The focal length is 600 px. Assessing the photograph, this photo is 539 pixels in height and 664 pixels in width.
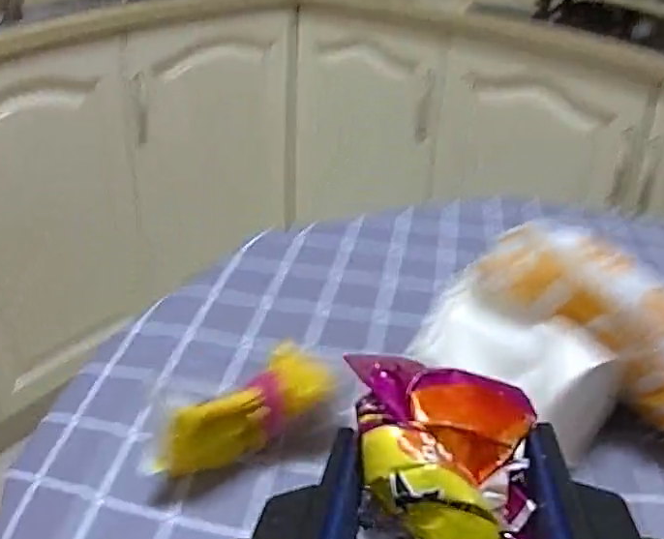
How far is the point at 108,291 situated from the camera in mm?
1194

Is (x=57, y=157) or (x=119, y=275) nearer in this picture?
(x=57, y=157)

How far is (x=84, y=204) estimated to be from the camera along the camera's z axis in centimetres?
107.4

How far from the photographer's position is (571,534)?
76 mm

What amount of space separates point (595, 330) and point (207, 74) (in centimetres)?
110.2

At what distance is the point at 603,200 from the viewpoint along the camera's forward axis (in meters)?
0.942

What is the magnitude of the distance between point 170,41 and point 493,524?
1156 mm

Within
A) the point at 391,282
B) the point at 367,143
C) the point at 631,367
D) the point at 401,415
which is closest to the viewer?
the point at 401,415

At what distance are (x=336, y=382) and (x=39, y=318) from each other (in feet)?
3.229

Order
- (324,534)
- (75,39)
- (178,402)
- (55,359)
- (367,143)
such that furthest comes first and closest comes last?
(367,143)
(55,359)
(75,39)
(178,402)
(324,534)

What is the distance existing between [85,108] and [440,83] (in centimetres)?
66.7

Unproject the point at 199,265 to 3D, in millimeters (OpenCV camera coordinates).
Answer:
(-308, -10, 1362)

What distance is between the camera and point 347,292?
36.3 cm

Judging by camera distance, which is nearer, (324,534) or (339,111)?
(324,534)

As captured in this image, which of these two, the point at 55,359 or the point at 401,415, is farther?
the point at 55,359

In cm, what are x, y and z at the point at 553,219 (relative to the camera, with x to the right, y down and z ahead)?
(17.6, -4.2, 45.3)

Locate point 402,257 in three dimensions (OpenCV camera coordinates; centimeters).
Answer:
(4.7, -0.8, 39.7)

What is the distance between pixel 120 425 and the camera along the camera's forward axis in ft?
0.868

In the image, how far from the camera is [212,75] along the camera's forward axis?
1.189m

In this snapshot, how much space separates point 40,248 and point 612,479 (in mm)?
1055

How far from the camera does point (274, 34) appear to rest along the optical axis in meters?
1.261

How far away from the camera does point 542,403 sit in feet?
0.722
